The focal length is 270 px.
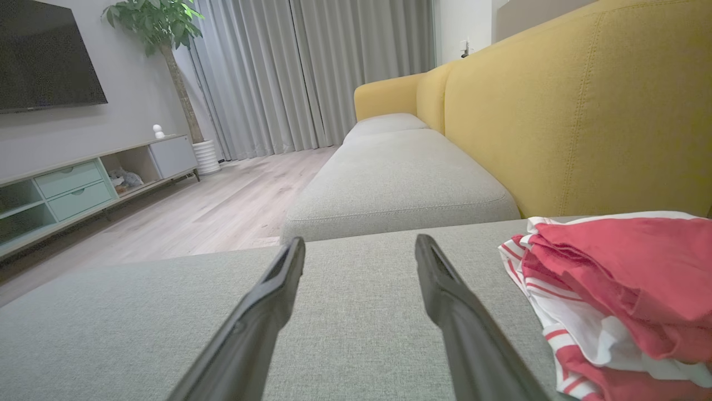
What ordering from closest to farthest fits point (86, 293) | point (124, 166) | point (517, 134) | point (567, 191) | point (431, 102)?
point (86, 293) < point (567, 191) < point (517, 134) < point (431, 102) < point (124, 166)

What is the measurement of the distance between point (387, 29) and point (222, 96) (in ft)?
7.222

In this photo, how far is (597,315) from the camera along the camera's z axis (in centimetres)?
20.8

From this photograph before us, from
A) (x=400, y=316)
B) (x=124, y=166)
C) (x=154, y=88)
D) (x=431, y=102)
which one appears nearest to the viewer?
(x=400, y=316)

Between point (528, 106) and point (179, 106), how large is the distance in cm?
362.8

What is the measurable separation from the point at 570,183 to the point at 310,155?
2.985m

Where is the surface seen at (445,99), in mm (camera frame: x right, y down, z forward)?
(462, -642, 1420)

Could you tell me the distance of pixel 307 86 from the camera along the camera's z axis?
3.380 m

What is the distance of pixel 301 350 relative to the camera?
233mm

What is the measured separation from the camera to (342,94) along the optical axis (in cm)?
339.4

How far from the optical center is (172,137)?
2.514 metres

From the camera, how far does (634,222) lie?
0.224 meters

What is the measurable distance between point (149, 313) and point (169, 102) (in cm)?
350.4

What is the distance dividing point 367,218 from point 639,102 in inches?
19.70

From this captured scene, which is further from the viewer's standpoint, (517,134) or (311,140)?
(311,140)

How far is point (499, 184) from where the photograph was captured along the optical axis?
0.636 m

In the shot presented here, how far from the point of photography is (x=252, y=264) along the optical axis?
39.5cm

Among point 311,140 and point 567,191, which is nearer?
point 567,191

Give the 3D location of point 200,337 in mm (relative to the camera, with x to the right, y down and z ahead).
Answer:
(-153, 112, 266)

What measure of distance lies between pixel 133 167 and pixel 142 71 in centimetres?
105.9

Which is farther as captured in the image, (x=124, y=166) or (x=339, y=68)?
(x=339, y=68)

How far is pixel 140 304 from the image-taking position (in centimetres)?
33.7

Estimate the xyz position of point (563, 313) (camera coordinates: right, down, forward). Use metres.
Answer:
(0.163, 0.072, 0.212)
